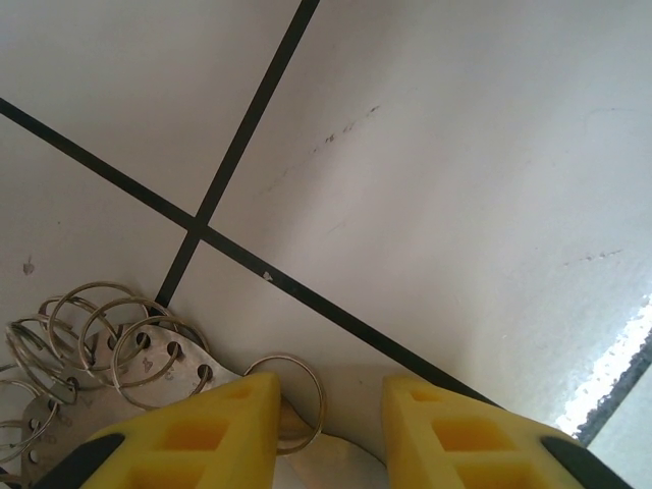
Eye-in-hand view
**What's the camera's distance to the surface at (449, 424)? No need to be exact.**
7 centimetres

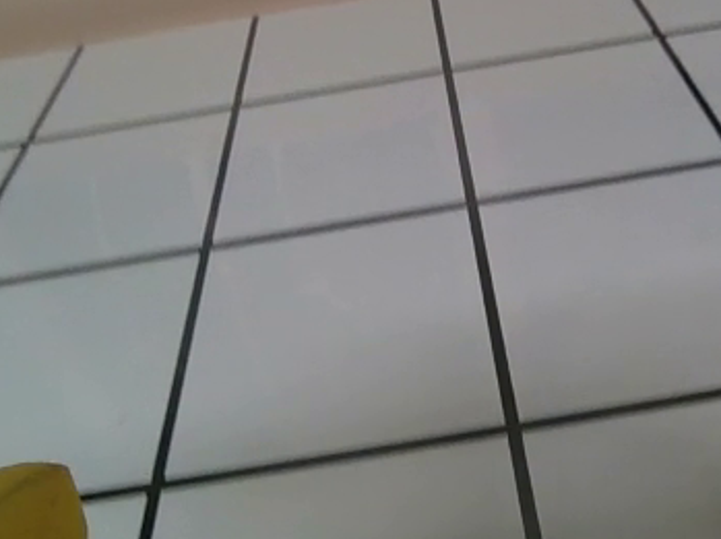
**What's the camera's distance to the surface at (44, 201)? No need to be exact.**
36 centimetres

